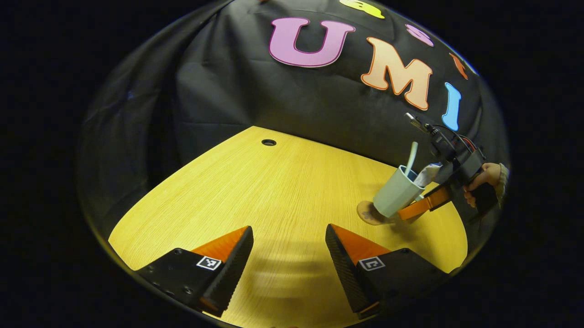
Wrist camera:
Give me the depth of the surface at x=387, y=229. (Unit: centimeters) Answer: Estimated at 27.4 centimeters.
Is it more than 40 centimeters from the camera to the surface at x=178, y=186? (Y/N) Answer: N
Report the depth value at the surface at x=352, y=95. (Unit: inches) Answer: Depth: 18.3 inches.
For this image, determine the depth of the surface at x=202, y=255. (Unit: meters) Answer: Roughly 0.069 meters.
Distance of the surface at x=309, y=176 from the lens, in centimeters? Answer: Around 38.8 centimeters.
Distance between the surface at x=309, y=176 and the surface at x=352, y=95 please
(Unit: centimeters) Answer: approx 39.4 centimeters
